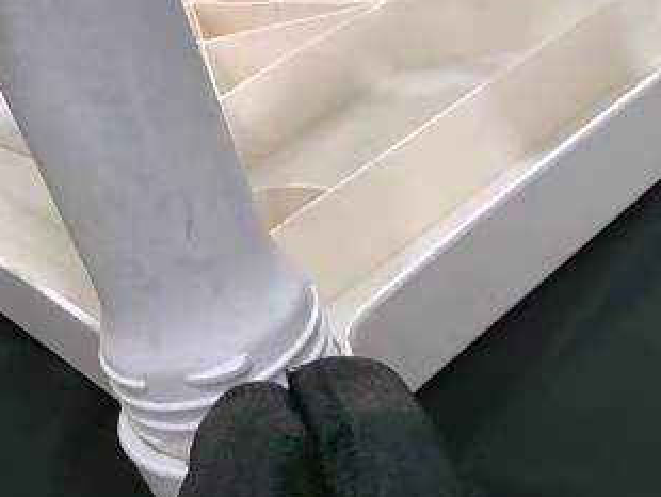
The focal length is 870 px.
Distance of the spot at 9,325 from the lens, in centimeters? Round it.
around 28 centimeters
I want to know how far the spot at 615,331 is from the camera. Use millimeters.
around 208 millimeters
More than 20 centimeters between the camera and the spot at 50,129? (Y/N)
N
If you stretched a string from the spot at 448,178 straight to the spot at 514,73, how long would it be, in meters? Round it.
around 0.04 meters
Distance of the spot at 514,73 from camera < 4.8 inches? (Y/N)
N
